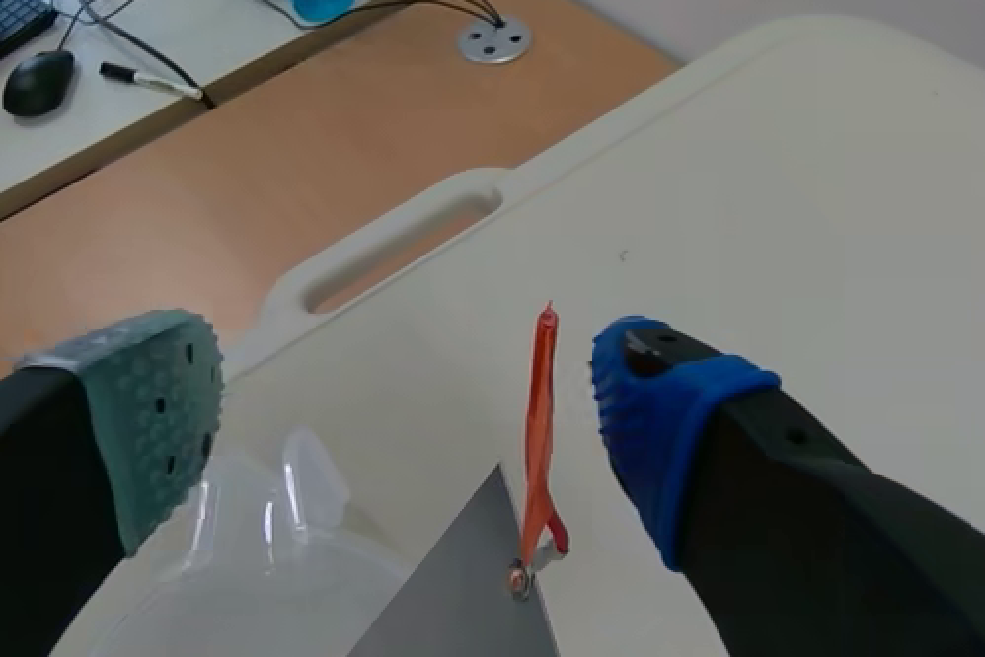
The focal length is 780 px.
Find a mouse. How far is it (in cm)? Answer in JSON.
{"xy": [38, 83], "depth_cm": 78.9}
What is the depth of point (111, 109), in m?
0.78
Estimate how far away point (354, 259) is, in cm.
35.4
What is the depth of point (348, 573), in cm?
26.1
